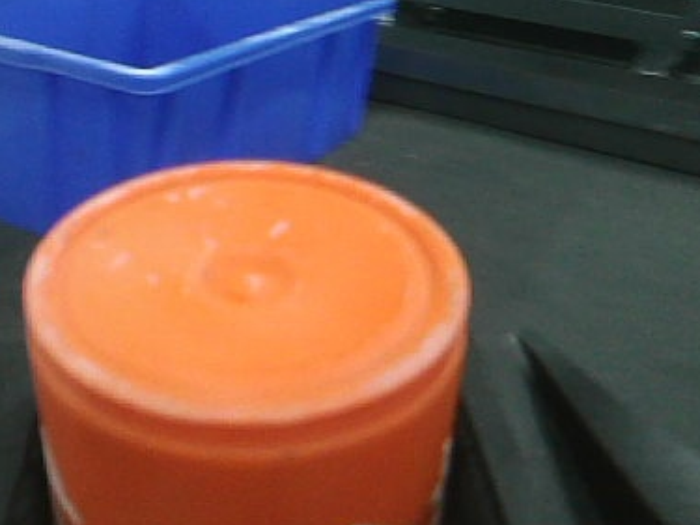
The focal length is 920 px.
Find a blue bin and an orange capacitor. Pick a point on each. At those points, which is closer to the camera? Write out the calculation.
Blue bin: pixel (126, 90), depth: about 67.0 cm
Orange capacitor: pixel (245, 288), depth: about 9.2 cm
Comparison: 9.2 < 67.0
Answer: orange capacitor
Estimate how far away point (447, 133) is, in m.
1.143
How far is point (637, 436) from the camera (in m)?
0.084
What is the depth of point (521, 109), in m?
1.115
